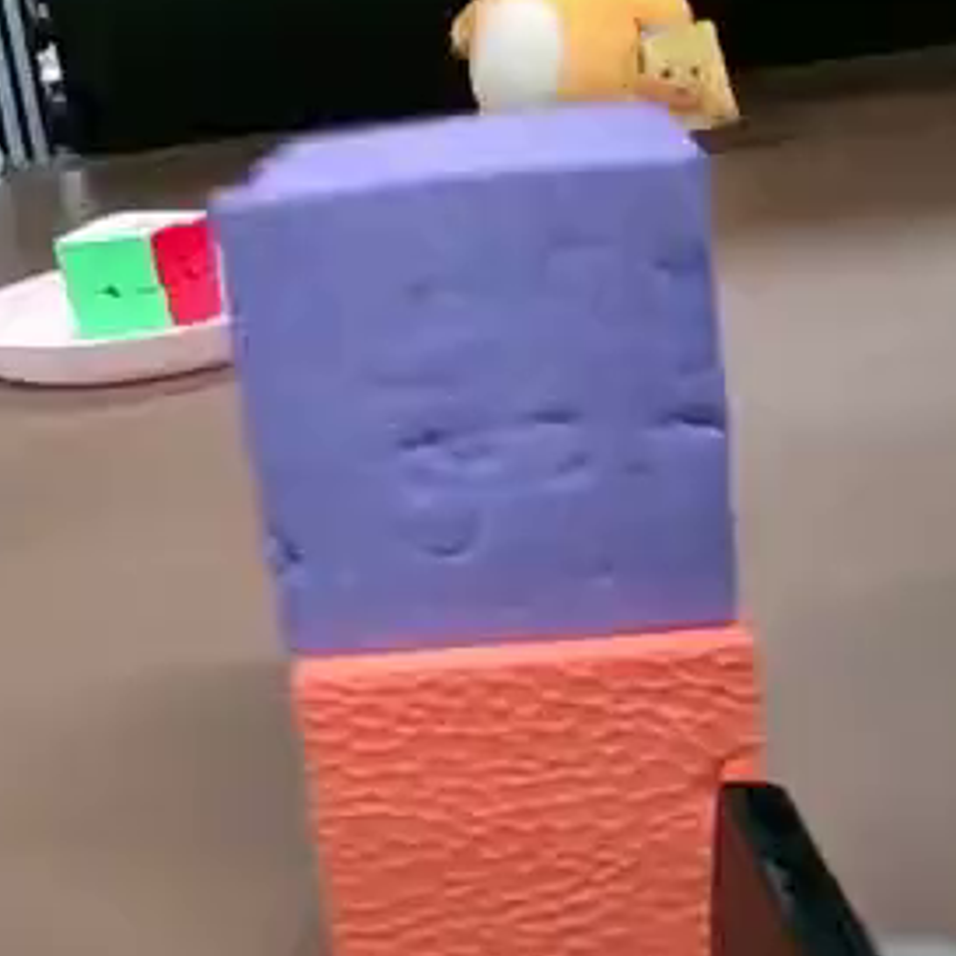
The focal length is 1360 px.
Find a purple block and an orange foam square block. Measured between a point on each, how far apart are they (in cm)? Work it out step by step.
Purple block: pixel (478, 358), depth ≈ 16.5 cm
Orange foam square block: pixel (509, 793), depth ≈ 17.8 cm
Gap in the image plane ≈ 5.7 cm
Depth gap = 17.8 − 16.5 = 1.3 cm
Distance = √(gap in the image plane² + depth gap²) = √(5.7² + 1.3²) = 5.8 cm
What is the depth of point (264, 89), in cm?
139.3
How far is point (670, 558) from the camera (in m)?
0.170
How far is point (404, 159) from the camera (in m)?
0.174
